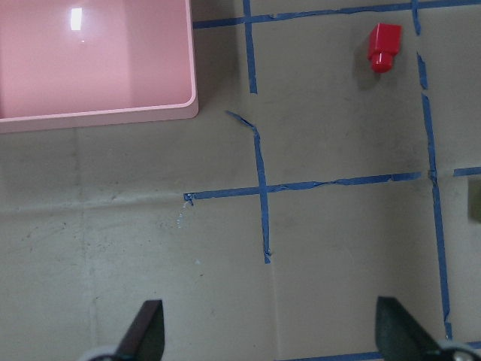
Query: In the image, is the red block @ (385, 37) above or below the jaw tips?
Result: above
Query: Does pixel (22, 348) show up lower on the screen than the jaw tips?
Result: yes
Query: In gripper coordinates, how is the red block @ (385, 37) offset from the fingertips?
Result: right: 17.4 cm, then up: 21.0 cm, then forward: 32.1 cm
